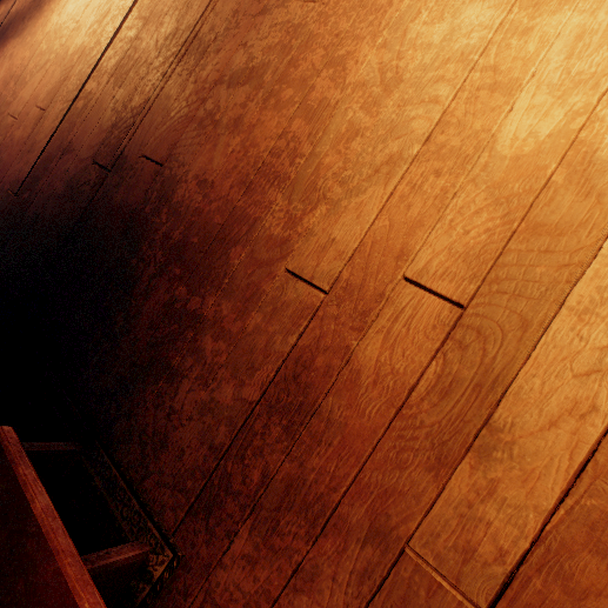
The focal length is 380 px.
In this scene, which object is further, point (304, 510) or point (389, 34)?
point (389, 34)

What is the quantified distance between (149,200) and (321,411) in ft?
5.53

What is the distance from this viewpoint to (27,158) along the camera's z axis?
10.5 ft

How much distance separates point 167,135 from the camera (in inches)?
95.0

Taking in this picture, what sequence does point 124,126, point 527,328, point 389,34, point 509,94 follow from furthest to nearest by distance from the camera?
point 124,126
point 389,34
point 509,94
point 527,328

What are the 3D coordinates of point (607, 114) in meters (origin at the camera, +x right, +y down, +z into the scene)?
(1.02, -0.63, 1.34)

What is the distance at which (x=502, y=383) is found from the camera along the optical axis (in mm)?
1204

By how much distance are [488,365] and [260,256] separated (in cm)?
106

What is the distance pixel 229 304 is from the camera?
5.80 ft

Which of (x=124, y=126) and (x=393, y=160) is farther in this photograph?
(x=124, y=126)

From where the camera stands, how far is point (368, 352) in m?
1.42

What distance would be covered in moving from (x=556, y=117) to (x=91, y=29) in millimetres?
3946

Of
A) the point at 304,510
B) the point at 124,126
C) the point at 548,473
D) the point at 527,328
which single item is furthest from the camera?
the point at 124,126

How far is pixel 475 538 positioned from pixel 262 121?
6.76 ft

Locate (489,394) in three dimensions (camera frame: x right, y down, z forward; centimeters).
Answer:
(59, 29, 121)

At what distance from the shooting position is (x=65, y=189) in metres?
2.77

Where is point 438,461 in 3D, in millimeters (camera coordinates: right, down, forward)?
(427, 507, 1207)

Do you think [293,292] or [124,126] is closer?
[293,292]

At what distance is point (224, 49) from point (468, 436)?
102 inches

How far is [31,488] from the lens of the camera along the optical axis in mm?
1235

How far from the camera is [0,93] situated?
400 cm

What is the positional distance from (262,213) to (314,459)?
115 centimetres

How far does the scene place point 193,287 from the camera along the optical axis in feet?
6.25
